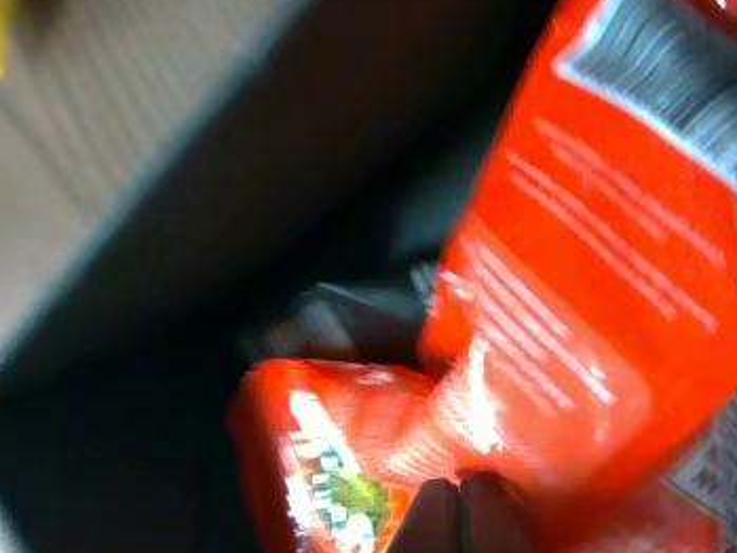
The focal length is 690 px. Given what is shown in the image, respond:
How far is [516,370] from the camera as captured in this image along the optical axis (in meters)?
0.099

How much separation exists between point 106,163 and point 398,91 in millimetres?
129

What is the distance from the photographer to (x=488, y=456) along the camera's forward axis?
0.101 m

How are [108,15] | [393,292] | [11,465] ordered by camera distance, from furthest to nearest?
[108,15]
[393,292]
[11,465]

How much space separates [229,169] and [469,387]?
51 mm

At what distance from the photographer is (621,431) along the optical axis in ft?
0.300

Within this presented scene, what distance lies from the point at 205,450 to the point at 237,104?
10.3 centimetres

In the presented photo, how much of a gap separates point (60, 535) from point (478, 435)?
8.8 centimetres

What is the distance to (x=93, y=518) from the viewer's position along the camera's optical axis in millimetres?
145

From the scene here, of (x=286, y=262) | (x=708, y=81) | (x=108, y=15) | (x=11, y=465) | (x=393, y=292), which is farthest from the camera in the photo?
(x=108, y=15)

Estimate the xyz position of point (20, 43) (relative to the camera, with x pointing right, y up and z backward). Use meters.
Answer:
(-0.112, 0.076, -0.236)

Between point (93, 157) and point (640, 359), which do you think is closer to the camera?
point (640, 359)

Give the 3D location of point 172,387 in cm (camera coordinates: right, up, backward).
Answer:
(-4.7, -2.7, -17.3)

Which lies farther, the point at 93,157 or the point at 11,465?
the point at 93,157

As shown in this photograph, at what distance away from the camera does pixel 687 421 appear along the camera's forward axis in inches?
3.50

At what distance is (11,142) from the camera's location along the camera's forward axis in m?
0.245

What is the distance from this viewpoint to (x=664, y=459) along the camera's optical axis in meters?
0.091

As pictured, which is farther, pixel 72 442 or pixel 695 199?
pixel 72 442

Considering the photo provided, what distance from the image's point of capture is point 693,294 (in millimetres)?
87

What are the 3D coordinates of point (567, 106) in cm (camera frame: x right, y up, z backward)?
(2.8, 2.4, -9.3)

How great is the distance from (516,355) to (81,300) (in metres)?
0.075

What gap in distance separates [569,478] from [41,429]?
10.8 centimetres

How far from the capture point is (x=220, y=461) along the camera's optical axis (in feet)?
0.565
